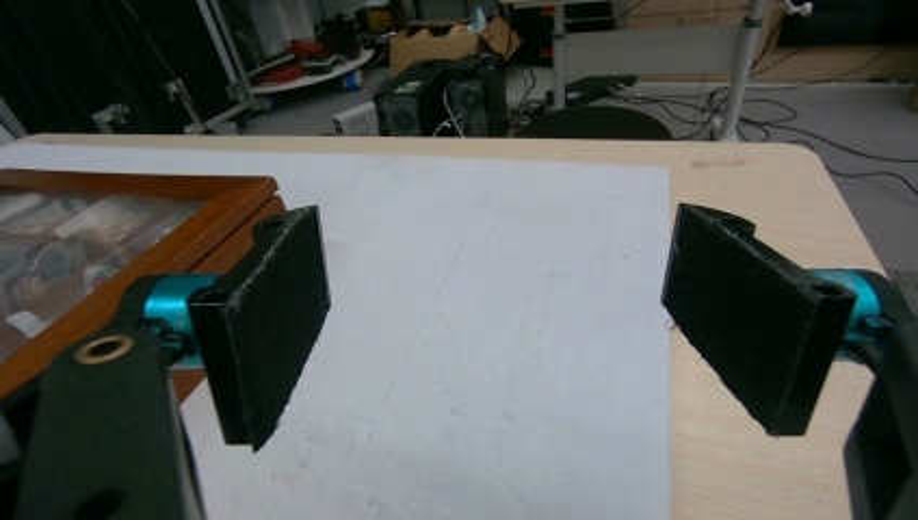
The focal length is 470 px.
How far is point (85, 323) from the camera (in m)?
0.185
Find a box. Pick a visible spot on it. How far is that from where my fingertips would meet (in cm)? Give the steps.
Where the fingertips would meet: pixel (496, 286), depth: about 11.2 cm
Box: pixel (431, 40), depth: about 236.1 cm
Ahead = object depth - fingertip depth = 236.1 - 11.2 = 224.9 cm
Right of the fingertips: about -14.4 cm
Down from the fingertips: about -110.8 cm
Total distance = sqrt(ahead^2 + right^2 + down^2) = sqrt(224.9^2 + (-14.4)^2 + (-110.8)^2) = 251.1 cm
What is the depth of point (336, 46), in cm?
283.7
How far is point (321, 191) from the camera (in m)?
0.389
